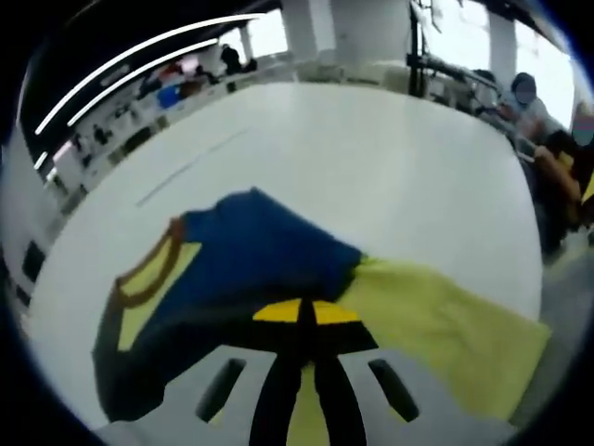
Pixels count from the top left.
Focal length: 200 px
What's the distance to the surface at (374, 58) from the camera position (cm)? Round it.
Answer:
310 centimeters
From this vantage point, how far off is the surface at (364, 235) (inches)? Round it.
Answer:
7 inches
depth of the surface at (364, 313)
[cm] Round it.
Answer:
12 centimeters
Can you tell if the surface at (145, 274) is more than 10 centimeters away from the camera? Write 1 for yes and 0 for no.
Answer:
1
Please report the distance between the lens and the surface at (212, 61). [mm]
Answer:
3485 millimeters
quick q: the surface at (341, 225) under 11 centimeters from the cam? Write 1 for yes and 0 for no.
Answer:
0
